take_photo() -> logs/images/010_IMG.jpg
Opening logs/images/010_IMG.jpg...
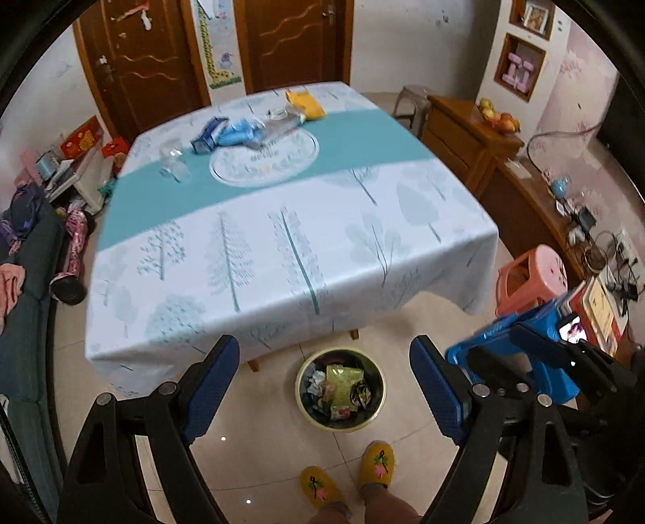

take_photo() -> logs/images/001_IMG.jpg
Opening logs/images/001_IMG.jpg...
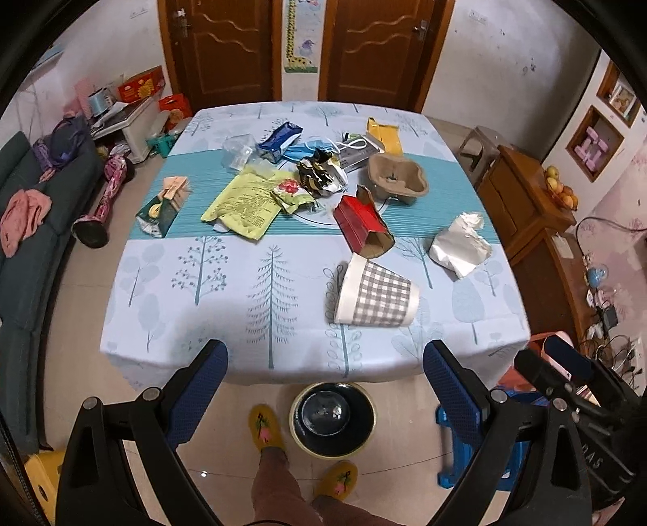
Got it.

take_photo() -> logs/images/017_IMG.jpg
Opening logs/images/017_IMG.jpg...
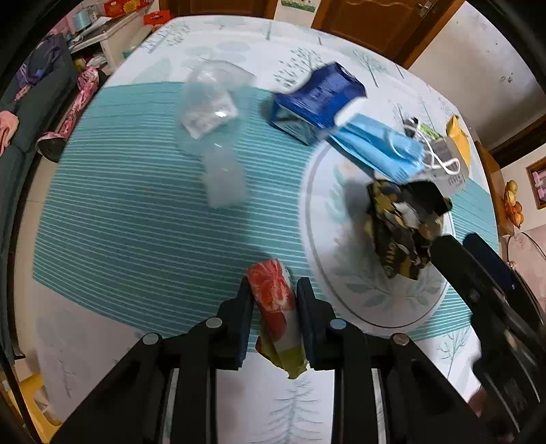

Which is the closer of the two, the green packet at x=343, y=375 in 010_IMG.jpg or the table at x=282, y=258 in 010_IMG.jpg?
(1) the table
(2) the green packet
(1) the table
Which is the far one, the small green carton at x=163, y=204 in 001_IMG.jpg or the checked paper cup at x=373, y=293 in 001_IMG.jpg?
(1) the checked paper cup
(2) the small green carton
(2) the small green carton
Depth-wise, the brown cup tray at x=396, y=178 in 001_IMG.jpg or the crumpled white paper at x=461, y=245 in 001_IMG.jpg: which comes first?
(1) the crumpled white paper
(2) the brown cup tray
(1) the crumpled white paper
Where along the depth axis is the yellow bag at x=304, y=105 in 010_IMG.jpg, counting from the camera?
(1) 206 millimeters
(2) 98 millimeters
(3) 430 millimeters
(3) 430 millimeters
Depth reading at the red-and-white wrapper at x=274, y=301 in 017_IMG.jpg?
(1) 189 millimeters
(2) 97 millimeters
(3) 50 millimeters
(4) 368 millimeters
(2) 97 millimeters
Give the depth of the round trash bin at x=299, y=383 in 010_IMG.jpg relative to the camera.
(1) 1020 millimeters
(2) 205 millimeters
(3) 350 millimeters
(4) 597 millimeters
(4) 597 millimeters
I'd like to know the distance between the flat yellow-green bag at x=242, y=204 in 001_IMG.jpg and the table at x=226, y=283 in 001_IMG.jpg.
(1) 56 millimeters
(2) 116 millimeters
(2) 116 millimeters
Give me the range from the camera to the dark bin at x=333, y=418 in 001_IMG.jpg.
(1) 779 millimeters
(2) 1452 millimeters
(1) 779 millimeters
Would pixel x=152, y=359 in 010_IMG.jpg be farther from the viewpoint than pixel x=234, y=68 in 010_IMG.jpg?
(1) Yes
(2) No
(2) No
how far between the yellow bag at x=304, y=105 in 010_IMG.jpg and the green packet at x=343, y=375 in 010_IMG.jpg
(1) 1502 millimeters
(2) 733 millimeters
(2) 733 millimeters
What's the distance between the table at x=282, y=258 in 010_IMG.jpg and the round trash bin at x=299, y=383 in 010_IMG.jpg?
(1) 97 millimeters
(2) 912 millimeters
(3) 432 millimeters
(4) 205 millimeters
(3) 432 millimeters
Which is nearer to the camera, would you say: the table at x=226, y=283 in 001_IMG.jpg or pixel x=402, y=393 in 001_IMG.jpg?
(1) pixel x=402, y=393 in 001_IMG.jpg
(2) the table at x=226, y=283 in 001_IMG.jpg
(2) the table at x=226, y=283 in 001_IMG.jpg
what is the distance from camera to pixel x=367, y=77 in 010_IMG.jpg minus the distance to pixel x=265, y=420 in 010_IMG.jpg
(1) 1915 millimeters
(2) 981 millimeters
(2) 981 millimeters
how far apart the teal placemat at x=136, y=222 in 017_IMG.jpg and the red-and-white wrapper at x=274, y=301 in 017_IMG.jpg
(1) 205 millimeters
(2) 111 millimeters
(2) 111 millimeters
